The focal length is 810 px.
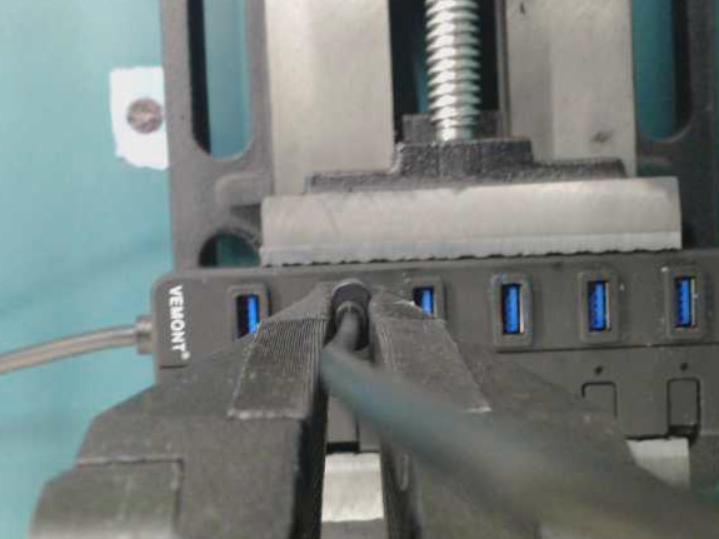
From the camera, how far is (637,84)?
0.821ft

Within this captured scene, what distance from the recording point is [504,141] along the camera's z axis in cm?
20.1

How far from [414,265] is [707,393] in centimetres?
7.7

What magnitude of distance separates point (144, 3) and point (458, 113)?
0.10m

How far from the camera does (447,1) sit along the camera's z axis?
0.675 ft

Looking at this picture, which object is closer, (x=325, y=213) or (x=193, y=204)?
(x=325, y=213)

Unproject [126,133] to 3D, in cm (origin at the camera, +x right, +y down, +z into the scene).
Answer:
(-7.0, -4.1, 24.5)

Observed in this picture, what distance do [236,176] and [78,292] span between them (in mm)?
61

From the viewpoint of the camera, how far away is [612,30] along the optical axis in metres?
0.22

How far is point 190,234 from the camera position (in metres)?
0.24

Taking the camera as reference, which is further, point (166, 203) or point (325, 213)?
point (166, 203)

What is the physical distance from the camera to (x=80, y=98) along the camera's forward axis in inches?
9.62

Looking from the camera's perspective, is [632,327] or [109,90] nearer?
[632,327]

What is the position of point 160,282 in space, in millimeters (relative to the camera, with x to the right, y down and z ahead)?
(-47, 3, 193)

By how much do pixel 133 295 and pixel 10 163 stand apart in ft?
0.18

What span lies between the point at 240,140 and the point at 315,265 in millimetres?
70

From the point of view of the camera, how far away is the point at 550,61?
0.22 m

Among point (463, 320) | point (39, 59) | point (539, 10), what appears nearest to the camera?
point (463, 320)

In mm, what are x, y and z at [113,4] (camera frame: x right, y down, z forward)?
(-74, -79, 243)

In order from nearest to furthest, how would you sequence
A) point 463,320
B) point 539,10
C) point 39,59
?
point 463,320 < point 539,10 < point 39,59

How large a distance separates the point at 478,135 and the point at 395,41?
0.135 ft

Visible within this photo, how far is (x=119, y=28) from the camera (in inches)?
9.60

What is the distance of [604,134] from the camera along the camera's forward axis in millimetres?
221
